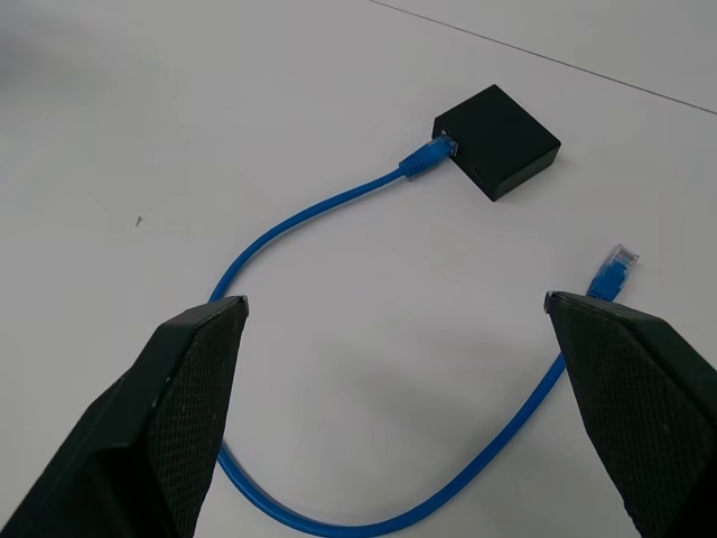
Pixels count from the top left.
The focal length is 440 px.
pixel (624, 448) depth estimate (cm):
7.3
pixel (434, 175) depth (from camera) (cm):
24.1
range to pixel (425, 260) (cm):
22.1
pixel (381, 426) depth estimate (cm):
18.8
